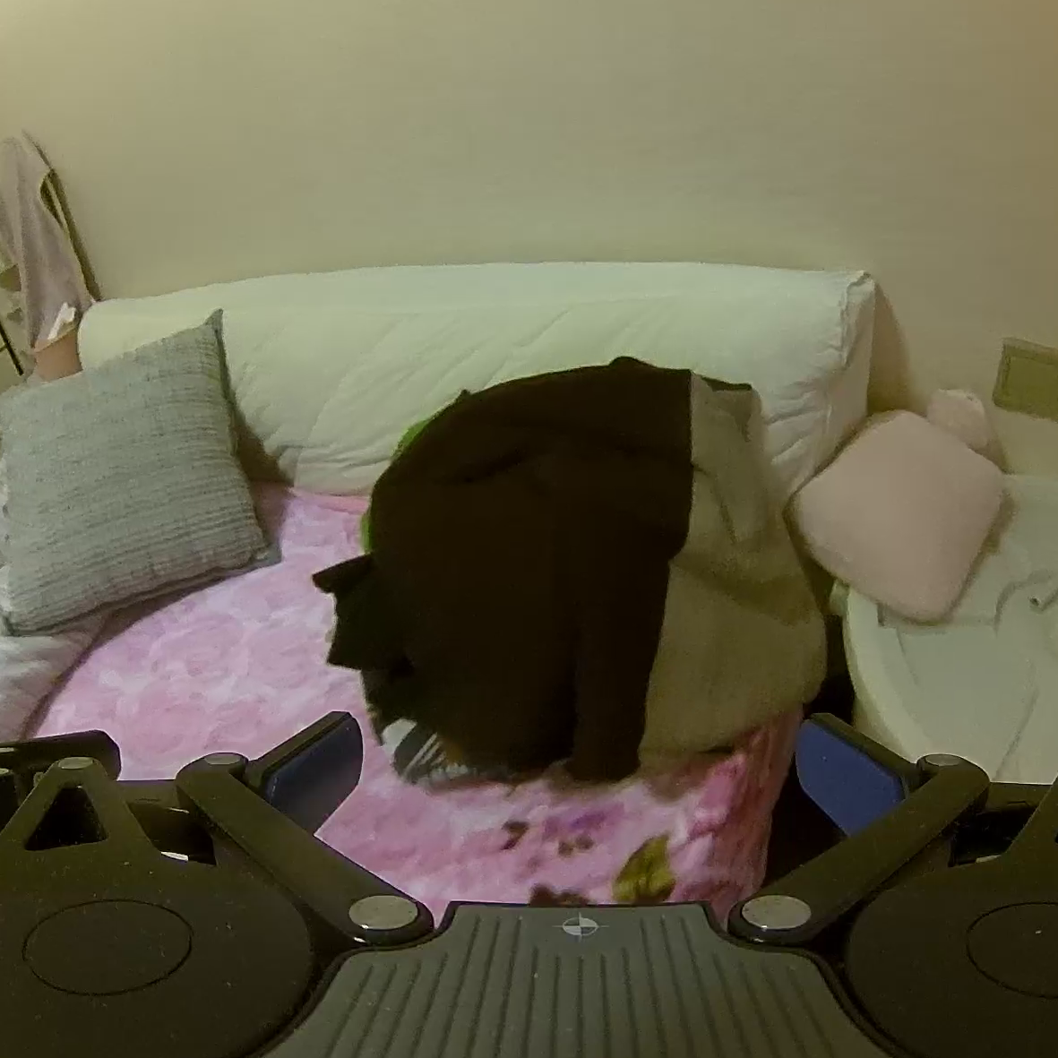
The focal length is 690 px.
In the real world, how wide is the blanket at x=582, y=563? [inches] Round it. Approximately 16 in
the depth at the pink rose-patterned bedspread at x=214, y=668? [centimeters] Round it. Approximately 72 cm
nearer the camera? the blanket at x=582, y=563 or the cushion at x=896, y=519 The blanket
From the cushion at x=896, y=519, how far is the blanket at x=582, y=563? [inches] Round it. Approximately 12 in
